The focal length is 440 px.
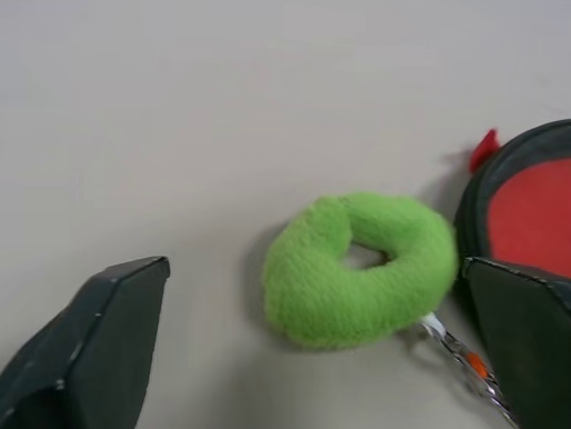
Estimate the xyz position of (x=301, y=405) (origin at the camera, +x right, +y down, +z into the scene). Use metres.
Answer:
(0.005, 0.059, 0.133)

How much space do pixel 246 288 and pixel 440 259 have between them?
2.68 inches

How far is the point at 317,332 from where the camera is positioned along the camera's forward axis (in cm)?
13.6

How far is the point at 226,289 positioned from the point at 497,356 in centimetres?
9.5

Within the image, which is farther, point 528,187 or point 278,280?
point 528,187

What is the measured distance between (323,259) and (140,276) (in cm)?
7.3

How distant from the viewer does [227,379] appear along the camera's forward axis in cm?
13.4

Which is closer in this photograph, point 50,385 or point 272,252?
point 50,385

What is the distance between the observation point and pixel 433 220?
0.159m

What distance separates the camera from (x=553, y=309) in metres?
0.070

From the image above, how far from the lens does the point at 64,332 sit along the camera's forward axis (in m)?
0.063

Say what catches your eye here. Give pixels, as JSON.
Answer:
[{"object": "green plush ring", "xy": [361, 266]}]

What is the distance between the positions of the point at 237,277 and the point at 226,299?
0.034ft

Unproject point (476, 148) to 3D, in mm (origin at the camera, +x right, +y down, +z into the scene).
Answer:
(90, -31, 210)

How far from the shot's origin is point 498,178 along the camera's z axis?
0.183 m

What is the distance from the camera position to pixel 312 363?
5.62 inches

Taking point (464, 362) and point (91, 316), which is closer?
point (91, 316)

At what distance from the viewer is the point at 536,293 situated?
7.5cm
